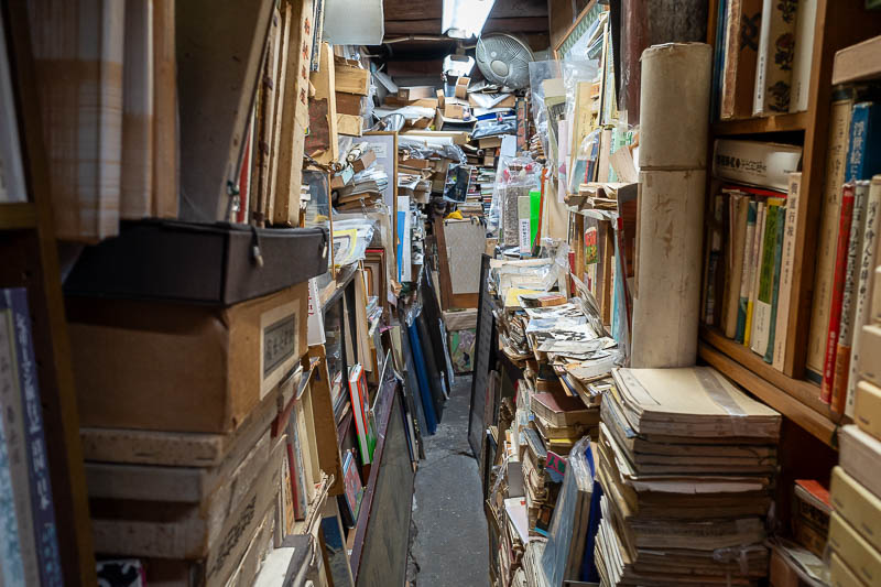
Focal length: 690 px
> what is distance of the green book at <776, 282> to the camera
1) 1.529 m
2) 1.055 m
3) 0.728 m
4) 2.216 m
3
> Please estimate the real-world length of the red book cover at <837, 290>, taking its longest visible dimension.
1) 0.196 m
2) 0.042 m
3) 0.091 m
1
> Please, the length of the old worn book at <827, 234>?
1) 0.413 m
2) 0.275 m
2
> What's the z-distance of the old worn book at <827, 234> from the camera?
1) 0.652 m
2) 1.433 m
1
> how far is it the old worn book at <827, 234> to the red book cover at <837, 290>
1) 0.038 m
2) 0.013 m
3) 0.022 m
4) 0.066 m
4
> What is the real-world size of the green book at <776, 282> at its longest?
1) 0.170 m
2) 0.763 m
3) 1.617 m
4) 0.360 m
1
